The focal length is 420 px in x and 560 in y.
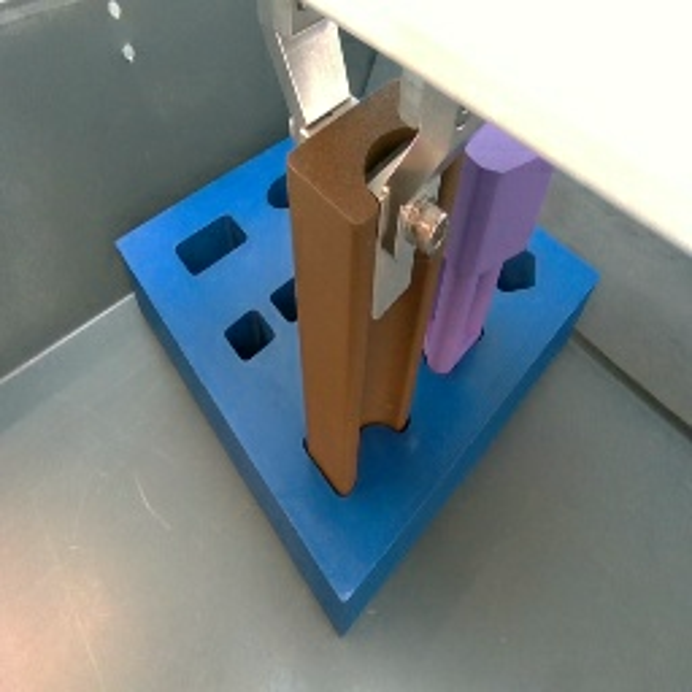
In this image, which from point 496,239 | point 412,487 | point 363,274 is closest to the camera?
point 363,274

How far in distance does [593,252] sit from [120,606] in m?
0.347

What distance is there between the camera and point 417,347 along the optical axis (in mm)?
182

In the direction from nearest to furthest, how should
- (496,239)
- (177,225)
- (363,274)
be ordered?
(363,274)
(496,239)
(177,225)

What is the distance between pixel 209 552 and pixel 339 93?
19.3cm

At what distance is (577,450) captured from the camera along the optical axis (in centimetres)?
26.9

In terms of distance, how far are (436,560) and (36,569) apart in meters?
0.220

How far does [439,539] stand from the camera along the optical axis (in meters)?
0.241

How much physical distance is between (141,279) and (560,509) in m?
0.278

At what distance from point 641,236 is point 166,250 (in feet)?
1.060

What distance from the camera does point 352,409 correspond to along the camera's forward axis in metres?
0.161

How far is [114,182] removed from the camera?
29.8cm

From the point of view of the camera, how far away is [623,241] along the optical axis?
29.3 cm

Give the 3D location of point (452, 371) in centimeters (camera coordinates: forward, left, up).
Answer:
(23.4, -6.4, -1.1)

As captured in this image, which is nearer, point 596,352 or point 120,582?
point 120,582

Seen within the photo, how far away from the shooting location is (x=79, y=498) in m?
0.247

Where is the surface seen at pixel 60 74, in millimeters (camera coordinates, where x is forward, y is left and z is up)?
(259, 172, 127)

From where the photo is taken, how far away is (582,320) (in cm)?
30.6

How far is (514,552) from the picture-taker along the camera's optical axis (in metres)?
0.238

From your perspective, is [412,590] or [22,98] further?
[22,98]

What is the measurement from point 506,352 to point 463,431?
0.050 metres

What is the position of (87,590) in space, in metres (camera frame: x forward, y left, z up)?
(0.223, 0.134, -0.098)

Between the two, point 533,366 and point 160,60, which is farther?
point 160,60
